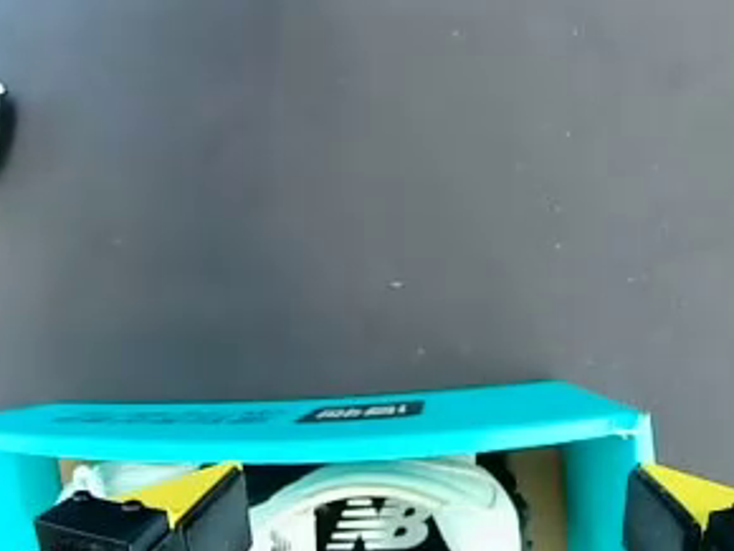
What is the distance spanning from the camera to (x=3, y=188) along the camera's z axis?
15.05 inches

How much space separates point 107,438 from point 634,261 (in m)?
0.302

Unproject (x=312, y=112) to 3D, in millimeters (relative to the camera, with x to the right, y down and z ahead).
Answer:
(-38, -107, 343)

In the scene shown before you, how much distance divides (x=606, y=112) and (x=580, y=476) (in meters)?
0.228

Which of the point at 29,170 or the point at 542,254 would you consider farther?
the point at 29,170

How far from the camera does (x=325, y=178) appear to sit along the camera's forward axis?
33.6cm

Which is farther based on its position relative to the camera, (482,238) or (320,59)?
(320,59)

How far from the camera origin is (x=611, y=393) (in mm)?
294

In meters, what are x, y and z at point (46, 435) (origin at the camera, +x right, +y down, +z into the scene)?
(-0.143, 0.069, 0.198)

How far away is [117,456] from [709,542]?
0.200 meters

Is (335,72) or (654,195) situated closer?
(654,195)

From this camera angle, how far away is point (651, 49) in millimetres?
314

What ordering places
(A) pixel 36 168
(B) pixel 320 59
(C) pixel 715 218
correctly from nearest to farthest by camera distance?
(C) pixel 715 218
(B) pixel 320 59
(A) pixel 36 168

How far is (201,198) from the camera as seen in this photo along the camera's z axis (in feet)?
1.142

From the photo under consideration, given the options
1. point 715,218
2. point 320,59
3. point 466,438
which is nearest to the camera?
point 466,438

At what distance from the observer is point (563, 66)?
32.2 cm

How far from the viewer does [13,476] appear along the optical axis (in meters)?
0.293

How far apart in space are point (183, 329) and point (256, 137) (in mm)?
136

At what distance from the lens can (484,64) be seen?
0.330 metres

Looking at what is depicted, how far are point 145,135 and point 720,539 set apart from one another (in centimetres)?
39.8

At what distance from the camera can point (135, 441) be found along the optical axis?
194mm

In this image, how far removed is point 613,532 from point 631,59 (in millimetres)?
301

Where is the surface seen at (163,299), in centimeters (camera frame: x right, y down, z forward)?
(-13.8, 1.6, 34.4)
